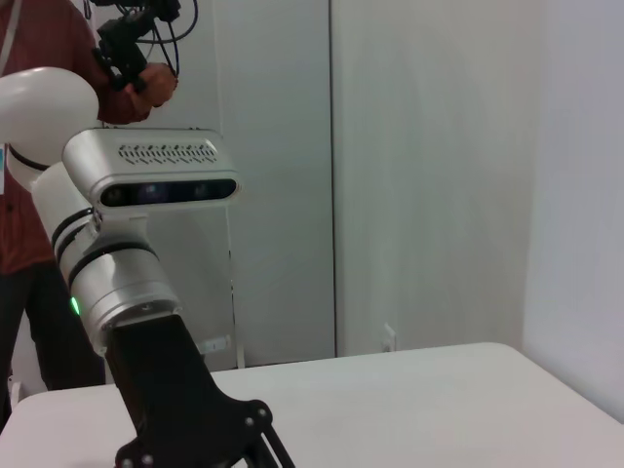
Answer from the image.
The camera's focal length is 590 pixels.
> Estimate depth: the spot at x=592, y=25. Answer in feet.
2
> Is the spot at x=273, y=102 further away from the camera than the spot at x=452, y=174?
Yes
> In this picture, how far from the camera is the spot at x=409, y=299, in feet?
5
> How far away does the spot at x=102, y=211 sit from the point where this was shot, in feet?
1
> Which one is more in the foreground, the spot at x=401, y=133 or the spot at x=600, y=292?
spot at x=600, y=292
> If you stretched a string from the spot at x=452, y=174 straight to the spot at x=273, y=102, how long would it be, in feet?
3
